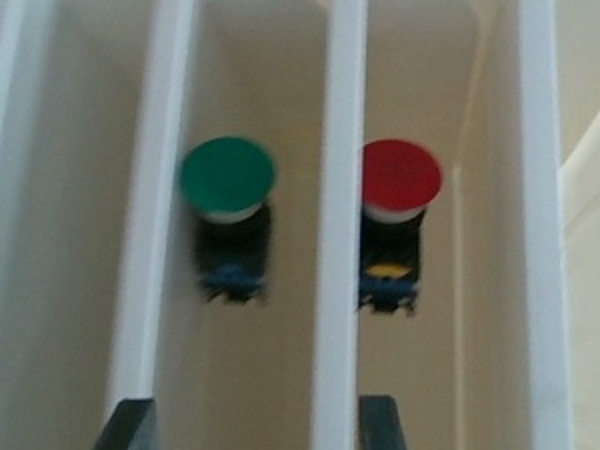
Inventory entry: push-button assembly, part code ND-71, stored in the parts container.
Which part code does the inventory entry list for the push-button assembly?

The inventory entry lists part code ND-71.

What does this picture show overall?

A slightly blurry view shows a green-capped and a red-capped push button with dark bodies in a pale container, seen between white bars, with dark gripper tips at the bottom edge.

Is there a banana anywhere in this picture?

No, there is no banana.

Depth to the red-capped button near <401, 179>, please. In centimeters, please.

The camera is 30.1 cm from the red-capped button near <401, 179>.

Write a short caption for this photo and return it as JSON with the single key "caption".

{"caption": "Two push buttons lying in a pale container behind white bars"}

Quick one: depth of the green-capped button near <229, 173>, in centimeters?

That's 30.5 cm.

